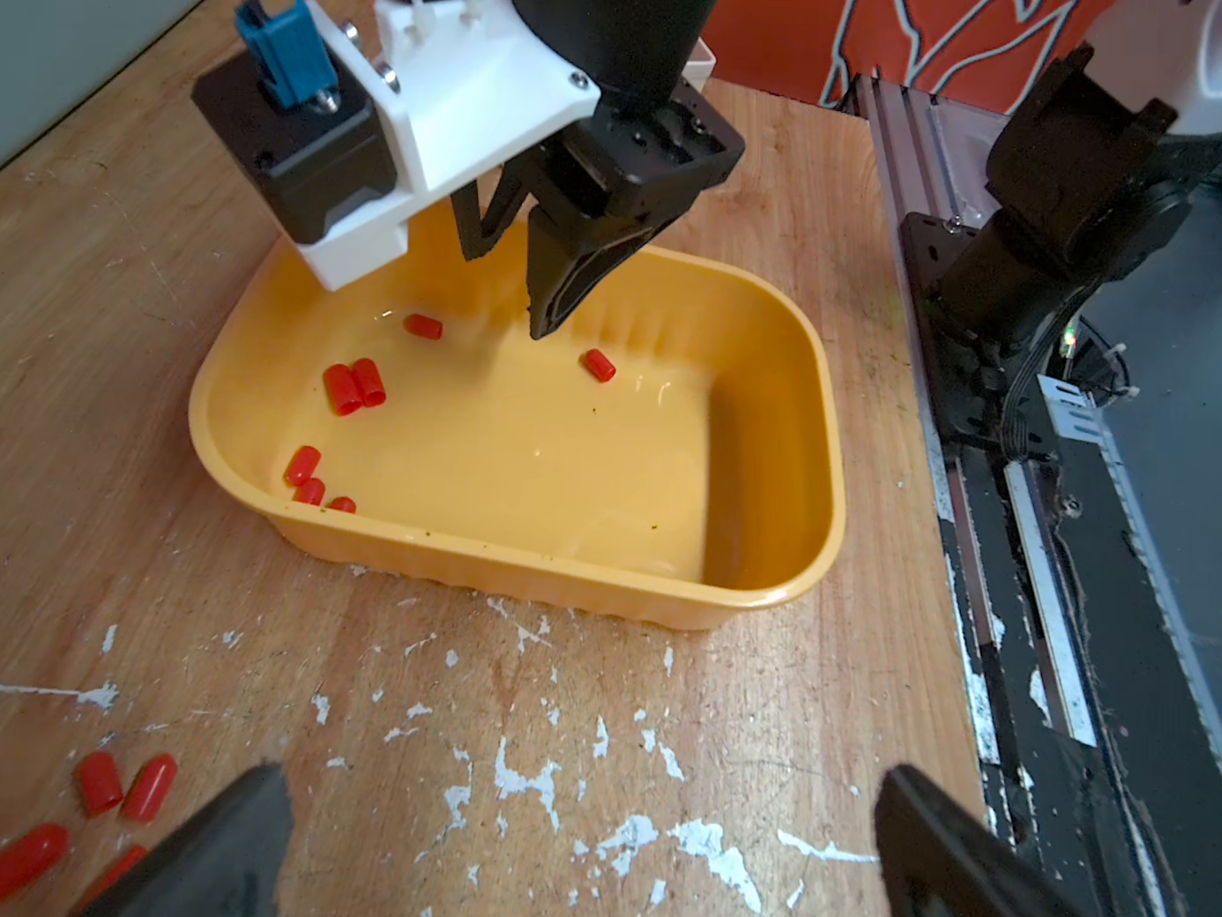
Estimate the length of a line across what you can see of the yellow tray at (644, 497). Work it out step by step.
Physical span ≈ 24.9 cm
Opposite edges: (214, 346), (840, 473)
Apparent span = √((840 − 214)² + (473 − 346)²) = 639 px
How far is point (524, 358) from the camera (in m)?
0.325
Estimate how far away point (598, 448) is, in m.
0.303
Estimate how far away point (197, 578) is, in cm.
24.0
